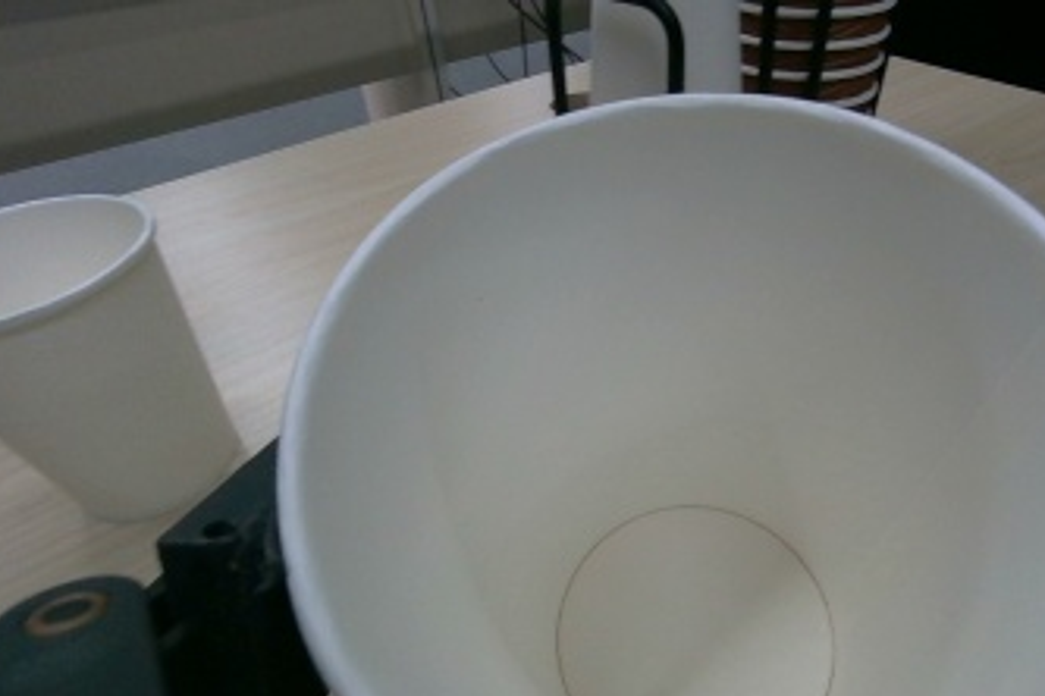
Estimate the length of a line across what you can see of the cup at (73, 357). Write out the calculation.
Physical size ~ 10.7 cm
Edge pixels: (14, 207), (137, 520)
Size in the image = sqrt((137 - 14)**2 + (520 - 207)**2) = 336 px
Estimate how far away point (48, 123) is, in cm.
122.8
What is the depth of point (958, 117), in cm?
46.6
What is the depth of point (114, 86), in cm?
124.7
